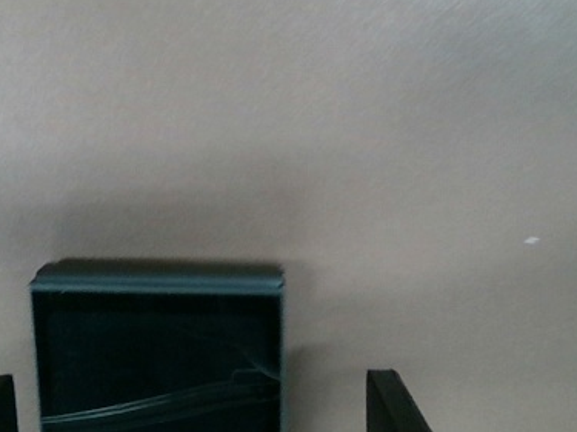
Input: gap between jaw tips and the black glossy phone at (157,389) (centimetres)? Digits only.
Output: 1.0
